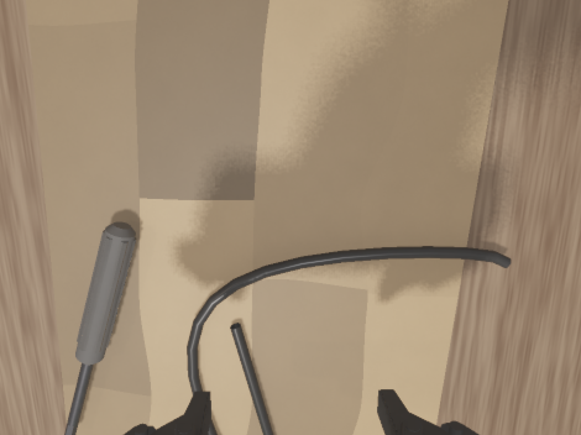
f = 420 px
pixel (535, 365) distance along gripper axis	5 centimetres
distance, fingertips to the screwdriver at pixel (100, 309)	10 centimetres
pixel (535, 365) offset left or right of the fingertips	right 13 centimetres
